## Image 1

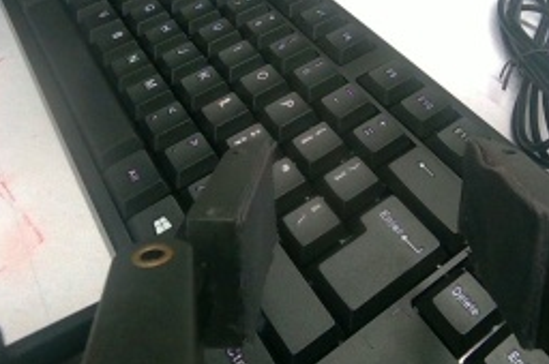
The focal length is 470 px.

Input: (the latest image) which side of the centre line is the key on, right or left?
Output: right
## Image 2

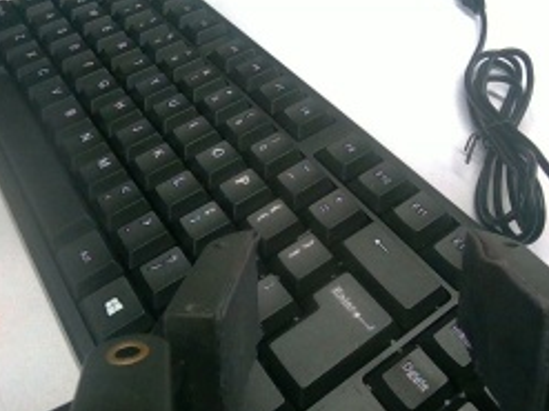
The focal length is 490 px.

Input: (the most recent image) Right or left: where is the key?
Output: right
